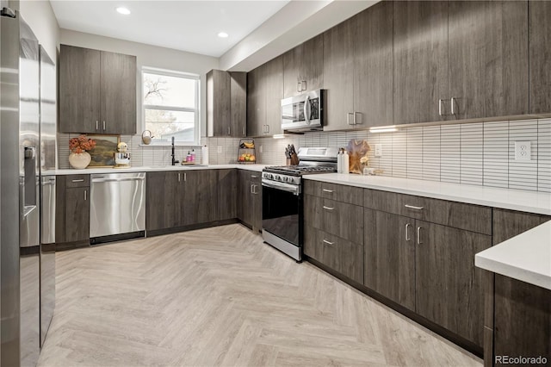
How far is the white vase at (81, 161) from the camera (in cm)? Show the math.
Endpoints: (68, 159), (91, 159)
Actual size: about 30.0 cm
Size in the image = 91 - 68 = 23 px
Focal length: about 310 px
Depth = focal length * actual size / size in the image = 310 * 30.0 / 23 = 404.3 cm
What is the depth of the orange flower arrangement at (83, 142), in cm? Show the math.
Endpoints: (68, 144), (95, 144)
Actual size: about 34.9 cm
Size in the image = 95 - 68 = 27 px
Depth = focal length * actual size / size in the image = 310 * 34.9 / 27 = 400.7 cm
